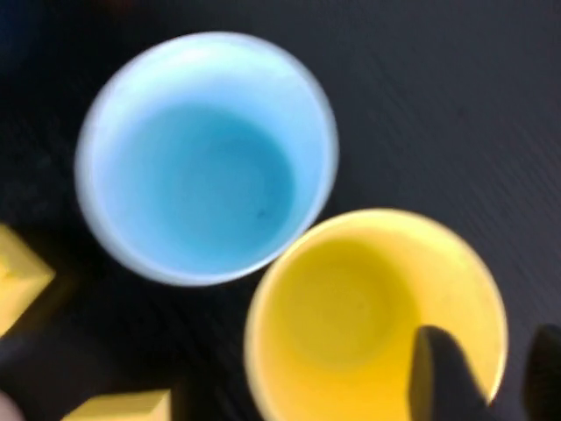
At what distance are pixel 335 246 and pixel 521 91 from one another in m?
0.13

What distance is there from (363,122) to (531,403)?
0.618 ft

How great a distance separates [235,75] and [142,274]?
0.378 feet

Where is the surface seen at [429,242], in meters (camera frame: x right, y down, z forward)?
(0.062, 0.010, 0.210)

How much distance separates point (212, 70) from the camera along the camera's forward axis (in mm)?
203

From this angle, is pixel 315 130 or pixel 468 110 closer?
pixel 315 130

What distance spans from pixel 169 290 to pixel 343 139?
118 mm

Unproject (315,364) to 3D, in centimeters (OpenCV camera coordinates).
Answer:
(2.0, 7.3, 26.1)

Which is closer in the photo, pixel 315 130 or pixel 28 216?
pixel 315 130

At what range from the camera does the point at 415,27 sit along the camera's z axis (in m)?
0.28

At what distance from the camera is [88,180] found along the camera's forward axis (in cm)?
18.4

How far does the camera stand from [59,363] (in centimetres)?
26.2

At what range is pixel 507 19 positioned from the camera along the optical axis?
0.944 ft

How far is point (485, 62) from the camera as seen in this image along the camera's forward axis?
28.3 centimetres

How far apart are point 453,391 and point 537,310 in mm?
223

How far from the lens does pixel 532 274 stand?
0.912 feet

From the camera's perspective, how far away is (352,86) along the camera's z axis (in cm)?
28.0

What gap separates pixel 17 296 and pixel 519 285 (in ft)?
0.80

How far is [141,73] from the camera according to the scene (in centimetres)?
19.1

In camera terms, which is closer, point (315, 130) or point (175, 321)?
point (315, 130)

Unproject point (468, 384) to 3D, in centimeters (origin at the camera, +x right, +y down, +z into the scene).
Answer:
(3.1, 2.7, 8.6)
